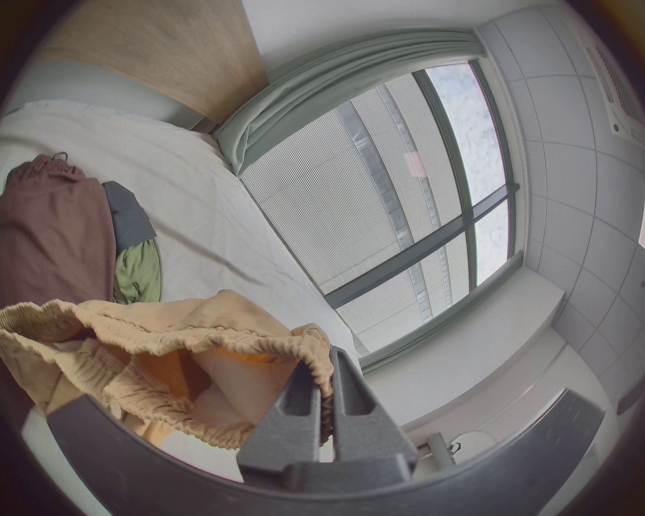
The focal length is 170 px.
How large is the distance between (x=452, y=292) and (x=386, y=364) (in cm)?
114.8

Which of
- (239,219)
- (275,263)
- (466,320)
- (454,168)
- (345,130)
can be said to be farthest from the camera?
(466,320)

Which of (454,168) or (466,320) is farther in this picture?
(466,320)

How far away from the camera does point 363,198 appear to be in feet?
4.044

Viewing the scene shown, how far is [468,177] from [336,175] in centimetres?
132.8

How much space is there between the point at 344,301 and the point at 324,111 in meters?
1.422

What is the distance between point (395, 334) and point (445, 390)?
826 millimetres

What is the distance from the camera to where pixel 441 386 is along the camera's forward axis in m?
1.291

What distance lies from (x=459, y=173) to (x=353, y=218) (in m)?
1.109

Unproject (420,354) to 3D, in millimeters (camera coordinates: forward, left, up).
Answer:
(1668, -1124, -1097)

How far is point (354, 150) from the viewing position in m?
1.065

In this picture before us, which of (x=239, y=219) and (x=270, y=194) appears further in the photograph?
(x=270, y=194)

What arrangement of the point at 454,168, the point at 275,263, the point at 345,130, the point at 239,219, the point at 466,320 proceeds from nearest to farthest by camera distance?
the point at 239,219 → the point at 275,263 → the point at 345,130 → the point at 454,168 → the point at 466,320

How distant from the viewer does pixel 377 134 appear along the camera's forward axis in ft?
3.385

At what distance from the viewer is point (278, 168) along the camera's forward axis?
104.2 centimetres

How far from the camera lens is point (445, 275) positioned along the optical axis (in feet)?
5.290

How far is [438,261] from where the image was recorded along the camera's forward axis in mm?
1520

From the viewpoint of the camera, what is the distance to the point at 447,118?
0.985 meters

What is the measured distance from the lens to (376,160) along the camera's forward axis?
3.658 feet

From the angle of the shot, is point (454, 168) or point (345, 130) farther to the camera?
point (454, 168)

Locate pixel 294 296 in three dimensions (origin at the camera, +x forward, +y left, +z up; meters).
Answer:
(0.877, 0.142, -0.193)

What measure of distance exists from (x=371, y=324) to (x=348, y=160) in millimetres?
1514

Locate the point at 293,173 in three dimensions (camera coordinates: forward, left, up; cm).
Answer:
(107.3, 18.5, 56.2)
